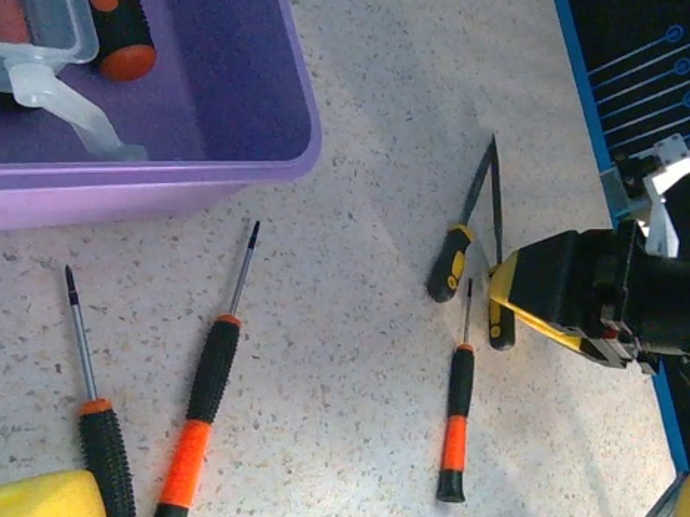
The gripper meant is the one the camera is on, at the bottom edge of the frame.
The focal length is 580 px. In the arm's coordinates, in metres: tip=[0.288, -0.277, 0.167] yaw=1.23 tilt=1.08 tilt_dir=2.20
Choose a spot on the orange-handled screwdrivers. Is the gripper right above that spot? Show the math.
Orange-handled screwdrivers: pixel (194, 429)
Going straight down, the gripper lands at: (57, 497)
Error right in the image ≈ 0.042 m
Error up in the image ≈ 0.026 m
Image right, in the arm's axes = (cos(yaw), sin(yaw)) = (cos(1.23), sin(1.23)) = (0.334, 0.942)
Image up, in the arm's axes = (-sin(yaw), cos(yaw)) = (-0.942, 0.334)
Move = error right × image right + error up × image up = 0.042 × (0.334, 0.942) + 0.026 × (-0.942, 0.334) = (-0.010, 0.048) m
Target = tip + move = (0.288, -0.277) + (-0.010, 0.048) = (0.278, -0.229) m
Distance to move = √((-0.010)² + 0.048²) = 0.049 m
Lined up (within 0.02 m)? 0.049 ≥ 0.02, so no
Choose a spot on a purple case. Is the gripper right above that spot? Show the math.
Purple case: pixel (127, 185)
Going straight down, the gripper lands at: (57, 497)
Error right in the image ≈ -0.020 m (measured in the arm's xy plane; from this camera angle, the point appears right of the landing spot)
Error up in the image ≈ 0.084 m
Image right, in the arm's axes = (cos(yaw), sin(yaw)) = (cos(1.23), sin(1.23)) = (0.334, 0.942)
Image up, in the arm's axes = (-sin(yaw), cos(yaw)) = (-0.942, 0.334)
Move = error right × image right + error up × image up = -0.020 × (0.334, 0.942) + 0.084 × (-0.942, 0.334) = (-0.086, 0.009) m
Target = tip + move = (0.288, -0.277) + (-0.086, 0.009) = (0.202, -0.268) m
Distance to move = √((-0.086)² + 0.009²) = 0.086 m
Lined up (within 0.02 m)? 0.086 ≥ 0.02, so no
